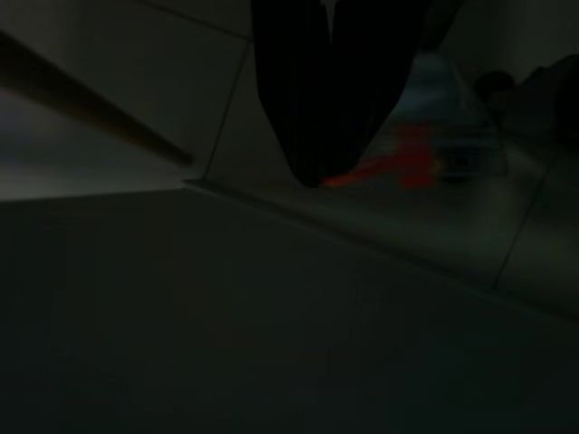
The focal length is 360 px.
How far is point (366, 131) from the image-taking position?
3.05 inches

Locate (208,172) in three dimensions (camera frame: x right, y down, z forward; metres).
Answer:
(-0.162, -0.103, 0.712)

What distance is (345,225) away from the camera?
69.3 cm

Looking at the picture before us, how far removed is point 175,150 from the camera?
0.652 meters

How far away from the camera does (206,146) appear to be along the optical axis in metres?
0.706

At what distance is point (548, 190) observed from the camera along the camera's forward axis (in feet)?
2.140

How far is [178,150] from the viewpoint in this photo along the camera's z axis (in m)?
0.665

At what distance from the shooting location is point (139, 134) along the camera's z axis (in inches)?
21.08

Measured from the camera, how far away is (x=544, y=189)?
25.69 inches

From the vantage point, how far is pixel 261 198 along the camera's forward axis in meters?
0.705

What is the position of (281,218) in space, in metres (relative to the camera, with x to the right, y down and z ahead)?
(-0.014, -0.009, 0.612)
